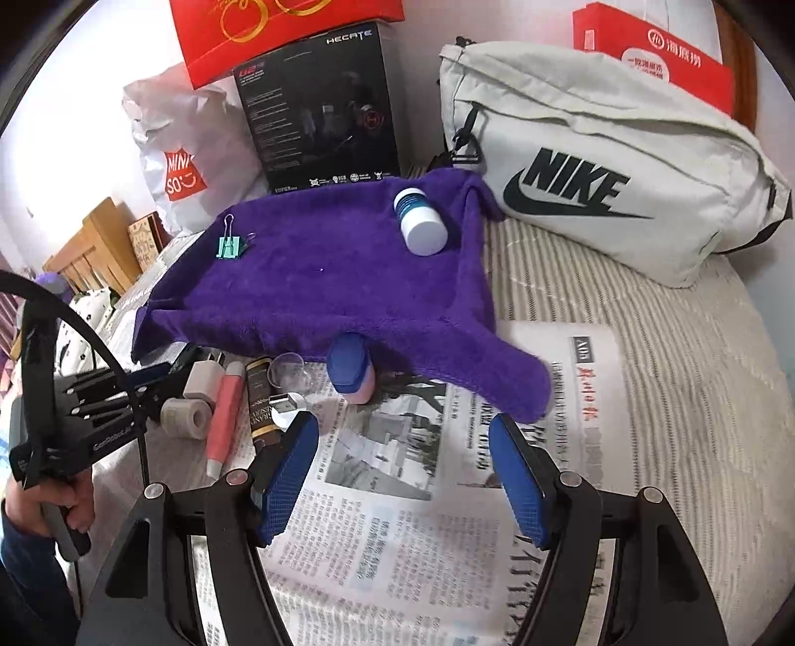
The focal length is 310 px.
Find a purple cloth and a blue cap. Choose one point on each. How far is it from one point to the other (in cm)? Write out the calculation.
Purple cloth: at (327, 265), depth ≈ 27.1 cm
Blue cap: at (346, 362), depth ≈ 16.6 cm
Offset in the image plane ≈ 8.9 cm
Depth offset = 27.1 - 16.6 = 10.5 cm
Straight-line distance = √(offset in the image plane² + depth offset²) = √(8.9² + 10.5²) = 13.8 cm
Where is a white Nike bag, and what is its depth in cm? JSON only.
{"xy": [600, 153], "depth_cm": 17.7}
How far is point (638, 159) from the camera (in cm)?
15.9
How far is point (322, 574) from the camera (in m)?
0.117
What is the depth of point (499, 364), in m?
0.154
